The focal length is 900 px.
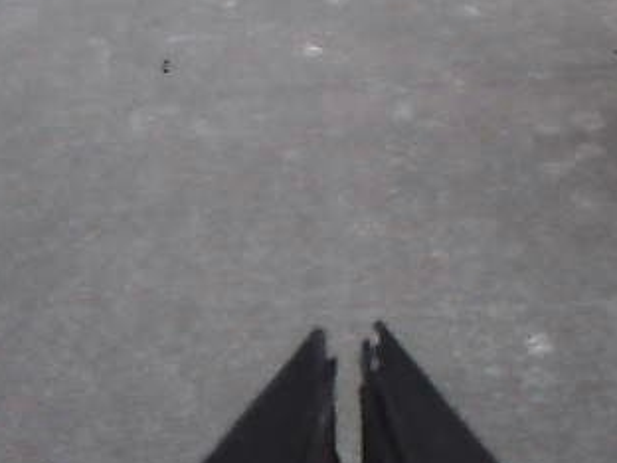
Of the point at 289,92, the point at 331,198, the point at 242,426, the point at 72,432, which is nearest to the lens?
the point at 242,426

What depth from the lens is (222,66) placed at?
1.515ft

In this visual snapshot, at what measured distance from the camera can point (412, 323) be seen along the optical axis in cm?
30.3

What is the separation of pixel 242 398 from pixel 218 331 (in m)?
0.03

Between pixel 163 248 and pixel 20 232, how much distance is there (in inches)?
2.27

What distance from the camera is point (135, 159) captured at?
39.2cm

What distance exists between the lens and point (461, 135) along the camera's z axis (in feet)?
1.30

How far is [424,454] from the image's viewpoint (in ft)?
0.30

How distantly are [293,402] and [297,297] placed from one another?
0.692 ft

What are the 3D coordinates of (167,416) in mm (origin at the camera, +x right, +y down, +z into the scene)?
(-42, 54, 277)

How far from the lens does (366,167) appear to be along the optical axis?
380 millimetres

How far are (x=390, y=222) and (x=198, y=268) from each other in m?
0.08

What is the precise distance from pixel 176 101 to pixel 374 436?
1.142ft

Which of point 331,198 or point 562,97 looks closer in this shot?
point 331,198

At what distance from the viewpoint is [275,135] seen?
0.40 m

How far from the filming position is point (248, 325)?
306 mm

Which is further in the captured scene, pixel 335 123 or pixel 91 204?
pixel 335 123

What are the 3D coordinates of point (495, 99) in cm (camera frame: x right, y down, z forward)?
(8.9, -6.3, 42.2)

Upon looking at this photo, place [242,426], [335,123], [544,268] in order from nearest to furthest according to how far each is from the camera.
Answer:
1. [242,426]
2. [544,268]
3. [335,123]

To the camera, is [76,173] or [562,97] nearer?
[76,173]

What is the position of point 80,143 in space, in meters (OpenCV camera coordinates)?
(-0.102, -0.039, 0.403)

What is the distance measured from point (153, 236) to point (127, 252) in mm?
12

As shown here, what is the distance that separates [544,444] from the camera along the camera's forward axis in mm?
262
